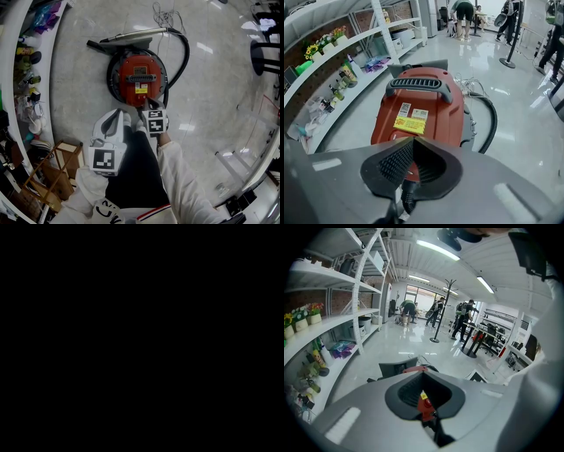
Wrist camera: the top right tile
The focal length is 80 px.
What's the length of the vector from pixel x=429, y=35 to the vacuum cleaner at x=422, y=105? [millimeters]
Approximately 2604 millimeters.
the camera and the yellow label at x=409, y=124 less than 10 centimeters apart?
No.
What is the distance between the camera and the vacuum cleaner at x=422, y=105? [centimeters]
Roughly 16.8 centimeters from the viewpoint.
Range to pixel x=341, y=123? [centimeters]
Approximately 65.0 centimeters.
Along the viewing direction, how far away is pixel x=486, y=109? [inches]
The camera is 22.9 inches from pixel x=486, y=109.
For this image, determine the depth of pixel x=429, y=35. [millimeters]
Approximately 1750 millimeters.
